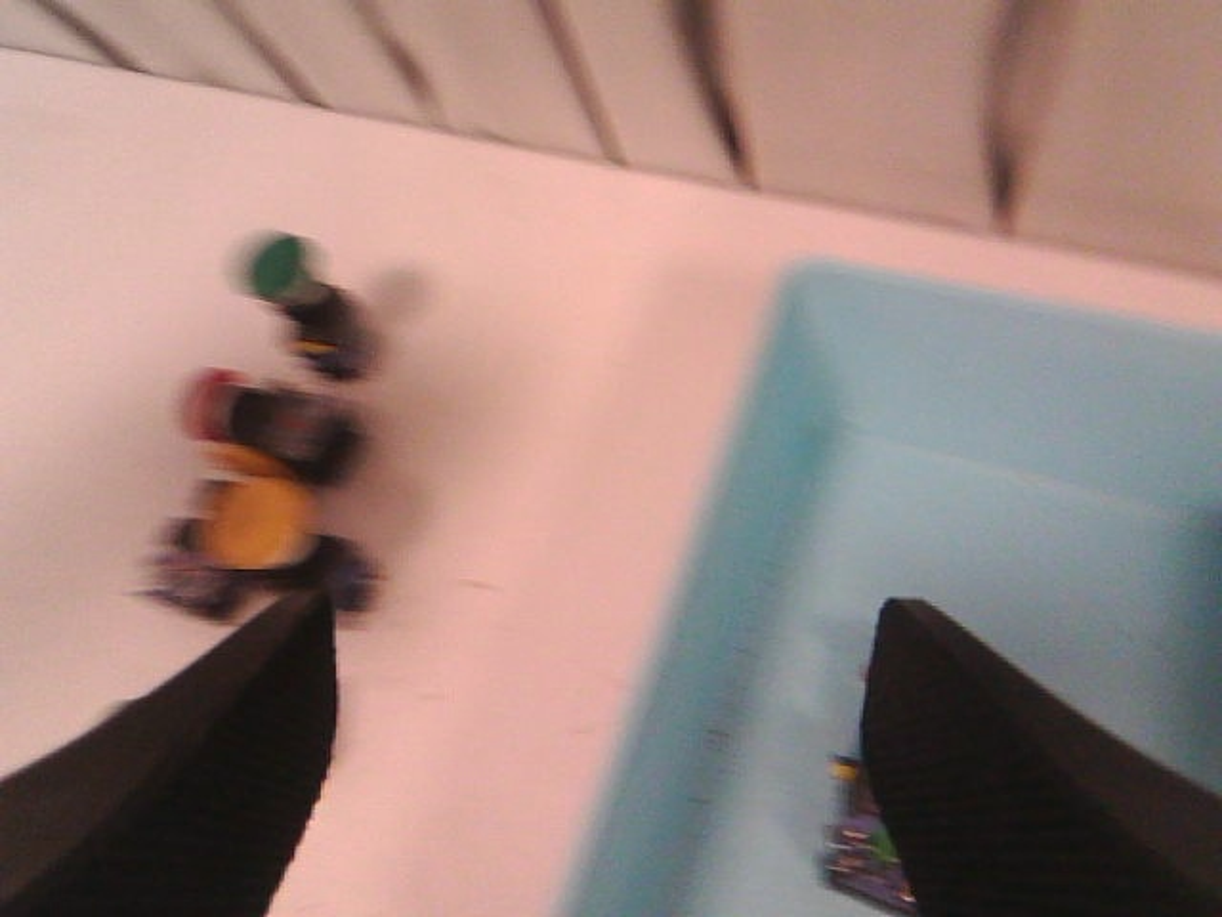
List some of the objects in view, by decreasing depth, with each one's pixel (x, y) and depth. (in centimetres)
1. small bottle with green cap: [331, 337]; 45.4 cm
2. small dark bottle: [317, 438]; 44.8 cm
3. light blue plastic bin: [1049, 478]; 38.0 cm

